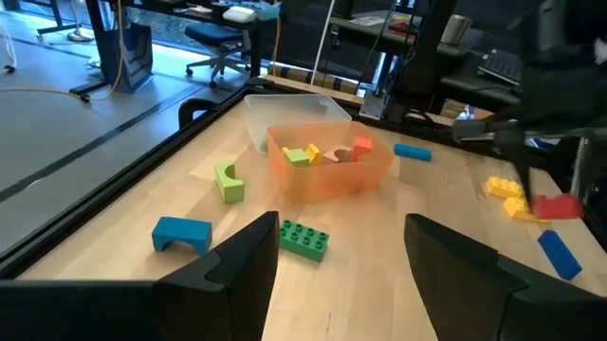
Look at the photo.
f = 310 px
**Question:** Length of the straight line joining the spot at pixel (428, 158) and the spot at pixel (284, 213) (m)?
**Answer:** Roughly 0.349 metres in a straight line.

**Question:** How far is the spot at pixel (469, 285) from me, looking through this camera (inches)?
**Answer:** 2.7 inches from the camera.

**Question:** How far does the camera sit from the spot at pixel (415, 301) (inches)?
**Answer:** Estimated at 14.0 inches.

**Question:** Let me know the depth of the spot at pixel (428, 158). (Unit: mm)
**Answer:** About 630 millimetres from the camera.

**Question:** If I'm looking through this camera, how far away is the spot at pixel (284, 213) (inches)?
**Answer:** Close to 17.5 inches.

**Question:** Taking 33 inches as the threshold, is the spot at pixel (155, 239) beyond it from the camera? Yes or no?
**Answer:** No.

